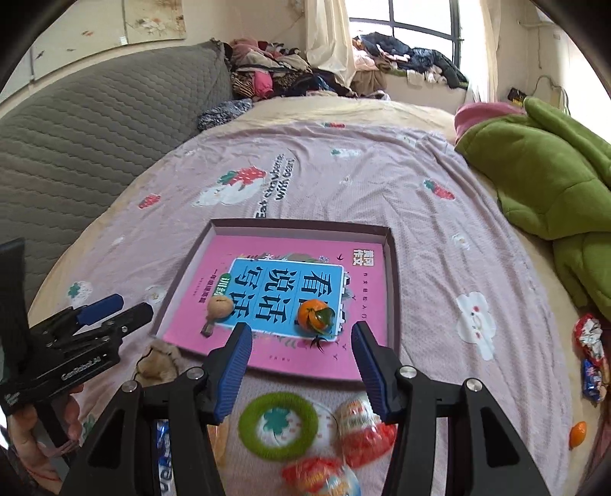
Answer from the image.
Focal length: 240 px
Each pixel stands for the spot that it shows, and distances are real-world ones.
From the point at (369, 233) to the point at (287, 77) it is 66.5 in.
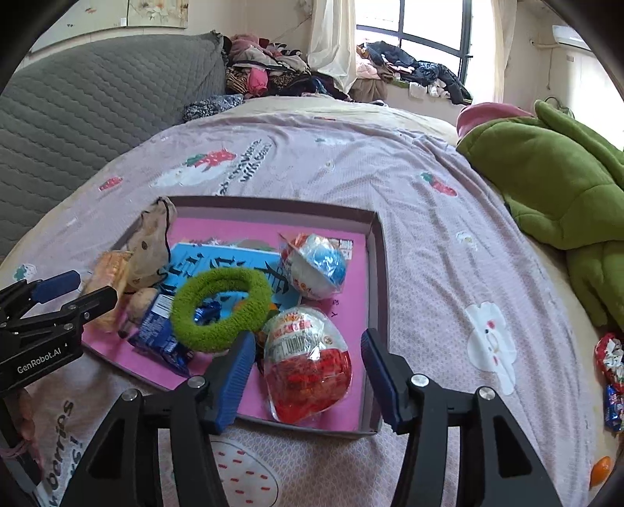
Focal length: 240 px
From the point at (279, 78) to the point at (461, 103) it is 76.8 in.
